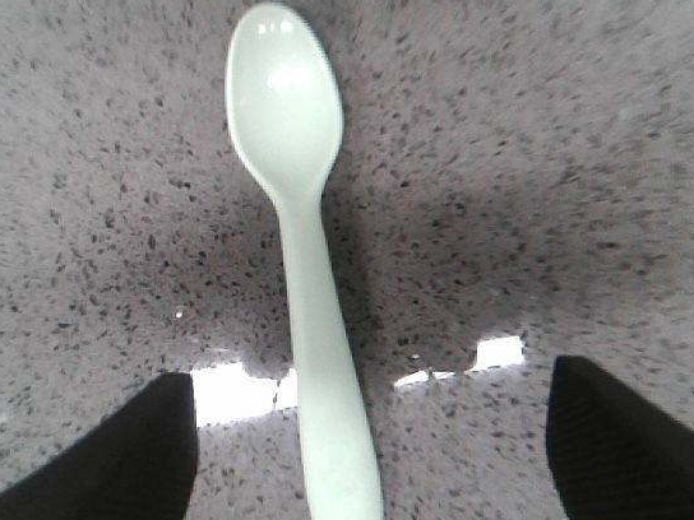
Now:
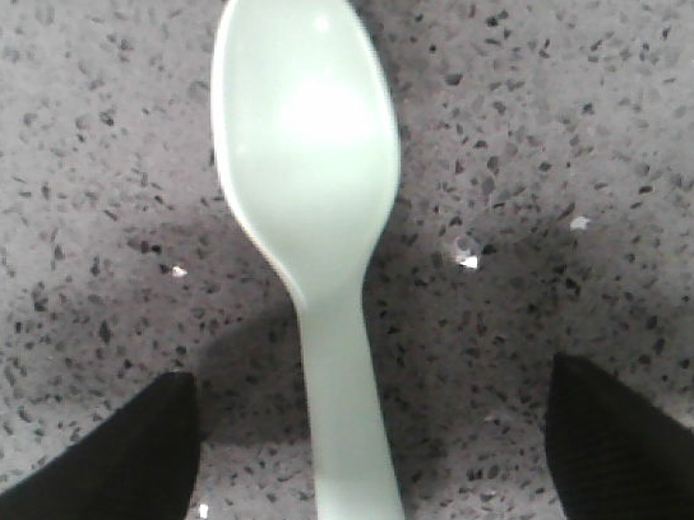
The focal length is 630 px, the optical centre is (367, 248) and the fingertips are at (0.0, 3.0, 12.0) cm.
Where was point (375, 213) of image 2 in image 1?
[327, 151]
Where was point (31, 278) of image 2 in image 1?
[104, 205]
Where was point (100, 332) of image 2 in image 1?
[148, 242]
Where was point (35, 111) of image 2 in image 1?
[114, 97]
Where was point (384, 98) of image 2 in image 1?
[331, 81]
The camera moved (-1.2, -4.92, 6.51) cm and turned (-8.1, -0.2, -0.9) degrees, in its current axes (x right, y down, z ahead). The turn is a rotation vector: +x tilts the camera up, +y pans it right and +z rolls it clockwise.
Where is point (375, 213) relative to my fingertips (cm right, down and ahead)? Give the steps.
Same point in image 1: (327, 151)
Lens distortion: small
With the camera's turn undone = (327, 151) rotated by (8.1, 0.2, 0.9) degrees = (330, 57)
Shift in y = 57 - 213 = -156 px
Pixels from centre = 57 - 248 = -191 px
Depth = (focal length * move down - pixels from centre * move ahead) / shift = (630 * (-4.92) - (-191) * 6.51) / (-156) = (-3099.6 - (-1243.41)) / (-156) = -1856.19 / (-156) = 11.9 cm
Right of the camera = (x - centre x) * depth / focal length = (375 - 367) * 11.9 / 630 = 0.2 cm
Down from the camera = (y - centre y) * depth / focal length = (213 - 248) * 11.9 / 630 = -0.7 cm
Offset = (right, down, depth) - fingertips = (0.2, -0.7, 11.9) - (0.0, 3.0, 12.0) = (0.2, -3.7, -0.1) cm
Between the fingers? no
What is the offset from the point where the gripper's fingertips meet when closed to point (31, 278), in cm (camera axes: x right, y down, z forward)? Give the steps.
Same point in image 1: (104, 205)
Lens distortion: small
With the camera's turn undone = (104, 205) rotated by (8.1, 0.2, 0.9) degrees = (103, 110)
Shift in y = 110 - 278 = -168 px
Pixels from centre = 110 - 248 = -138 px
Depth = (focal length * move down - pixels from centre * move ahead) / shift = (630 * (-4.92) - (-138) * 6.51) / (-168) = (-3099.6 - (-898.38)) / (-168) = -2201.22 / (-168) = 13.1 cm
Right of the camera = (x - centre x) * depth / focal length = (31 - 367) * 13.1 / 630 = -7.0 cm
Down from the camera = (y - centre y) * depth / focal length = (278 - 248) * 13.1 / 630 = 0.6 cm
Offset = (right, down, depth) - fingertips = (-7.0, 0.6, 13.1) - (0.0, 3.0, 12.0) = (-7.0, -2.4, 1.1) cm
Between the fingers? no
